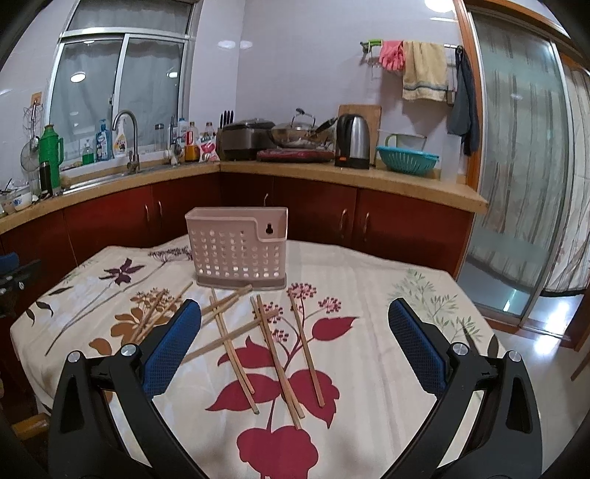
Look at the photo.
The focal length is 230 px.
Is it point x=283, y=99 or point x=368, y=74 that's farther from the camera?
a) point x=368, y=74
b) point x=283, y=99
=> b)
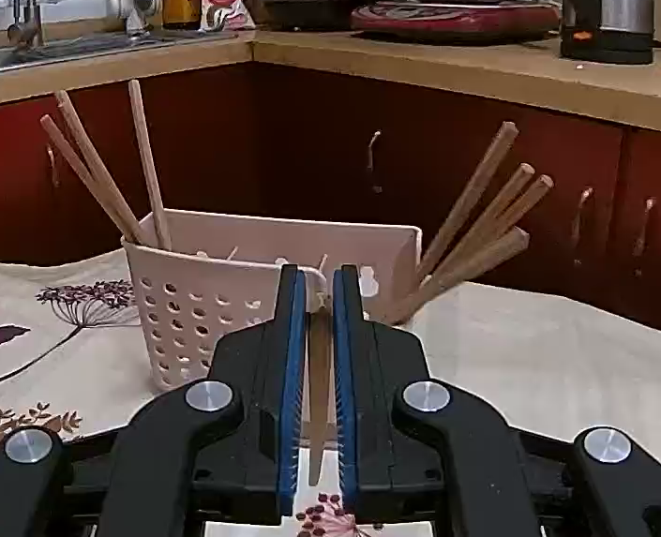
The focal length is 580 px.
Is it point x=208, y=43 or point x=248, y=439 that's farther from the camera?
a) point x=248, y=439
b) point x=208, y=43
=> b)
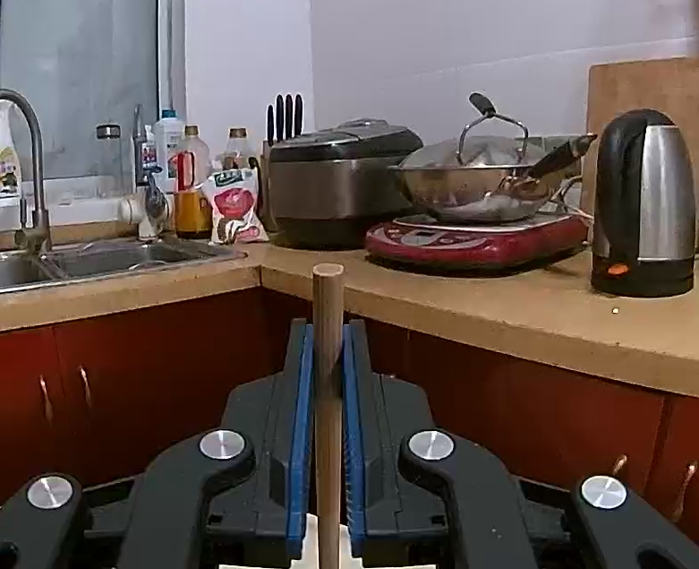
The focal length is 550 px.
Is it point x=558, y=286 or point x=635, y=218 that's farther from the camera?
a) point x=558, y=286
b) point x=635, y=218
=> a)
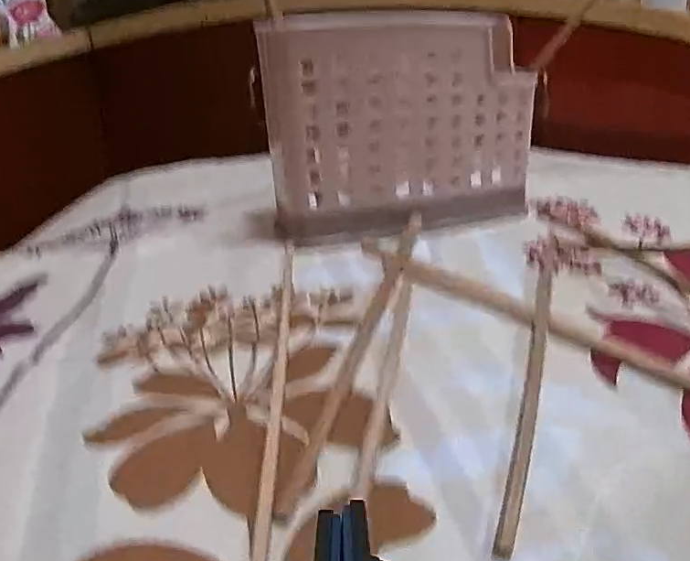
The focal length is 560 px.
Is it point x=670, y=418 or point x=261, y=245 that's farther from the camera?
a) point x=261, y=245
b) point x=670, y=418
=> a)
